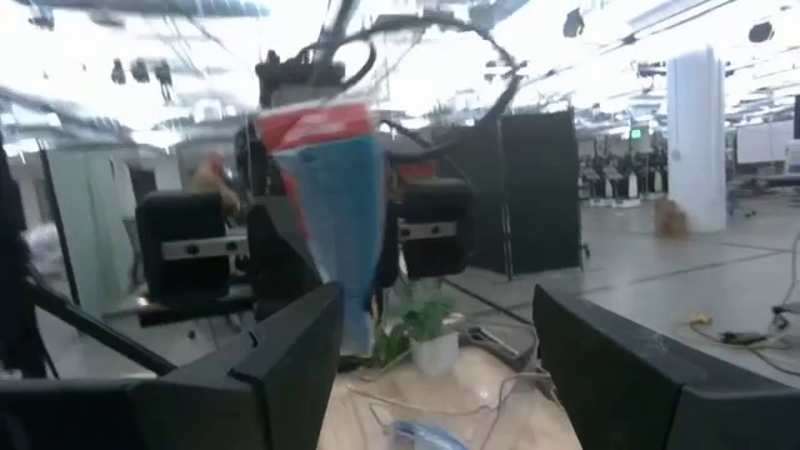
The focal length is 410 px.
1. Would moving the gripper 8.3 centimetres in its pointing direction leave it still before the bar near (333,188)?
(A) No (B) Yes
(A)
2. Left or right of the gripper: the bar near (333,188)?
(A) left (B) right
(A)
